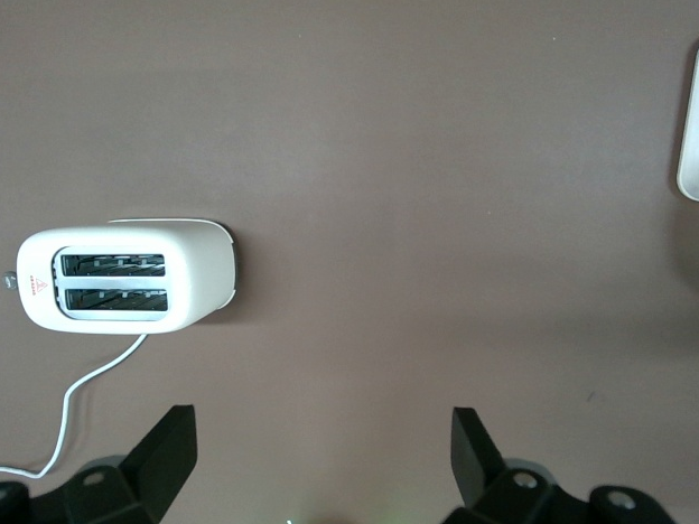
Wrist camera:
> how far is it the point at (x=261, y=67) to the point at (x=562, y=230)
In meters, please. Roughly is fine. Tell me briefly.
About 0.49 m apart.
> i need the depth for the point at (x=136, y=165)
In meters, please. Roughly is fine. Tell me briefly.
The camera is 0.65 m from the point at (x=136, y=165).
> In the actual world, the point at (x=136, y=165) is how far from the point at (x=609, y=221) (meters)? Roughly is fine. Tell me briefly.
Approximately 0.69 m.
